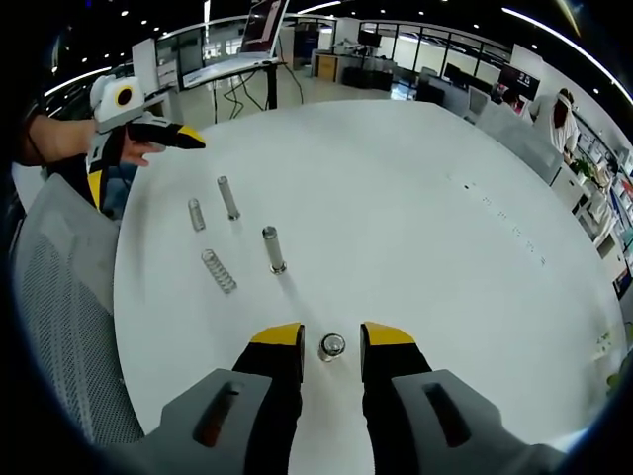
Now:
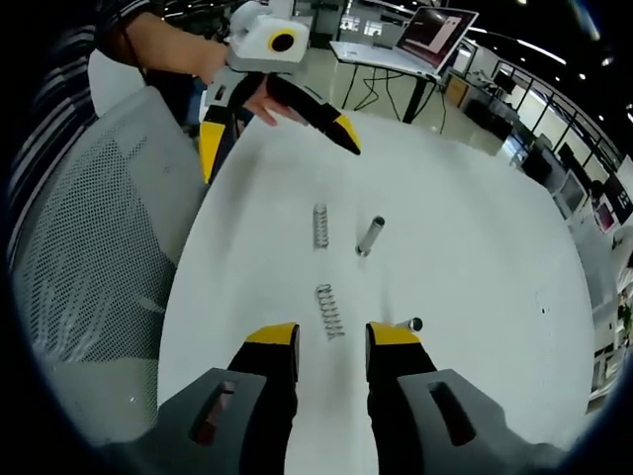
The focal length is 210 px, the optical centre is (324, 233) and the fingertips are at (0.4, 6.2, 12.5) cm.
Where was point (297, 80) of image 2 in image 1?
[146, 119]
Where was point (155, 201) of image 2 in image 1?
[87, 271]
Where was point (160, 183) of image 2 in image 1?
[87, 255]
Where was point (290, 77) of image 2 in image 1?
[141, 119]
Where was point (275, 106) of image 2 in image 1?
[142, 148]
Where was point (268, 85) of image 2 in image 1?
[129, 133]
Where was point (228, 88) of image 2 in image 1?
[100, 147]
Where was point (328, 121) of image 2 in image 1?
[175, 135]
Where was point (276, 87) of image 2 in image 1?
[132, 131]
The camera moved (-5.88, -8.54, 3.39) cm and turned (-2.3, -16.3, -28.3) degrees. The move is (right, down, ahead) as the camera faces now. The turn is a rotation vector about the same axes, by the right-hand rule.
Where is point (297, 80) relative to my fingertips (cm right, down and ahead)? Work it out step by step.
Match in image 1: (146, 119)
Lens distortion: too large to triangulate
Depth by eye ≈ 17.9 cm
Right of the camera ≈ -2.9 cm
Down from the camera ≈ -16.3 cm
From the fingertips = (right, down, depth) - fingertips = (-2.9, -16.3, 17.9) - (0.4, 6.2, 12.5) = (-3.3, -22.5, 5.4) cm
Between the fingers? no
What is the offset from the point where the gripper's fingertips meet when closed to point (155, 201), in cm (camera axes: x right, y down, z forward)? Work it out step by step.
Match in image 1: (87, 271)
Lens distortion: too large to triangulate
Depth by eye ≈ 18.1 cm
Right of the camera ≈ -19.4 cm
Down from the camera ≈ -3.7 cm
From the fingertips = (right, down, depth) - fingertips = (-19.4, -3.7, 18.1) - (0.4, 6.2, 12.5) = (-19.8, -9.9, 5.6) cm
Between the fingers? no
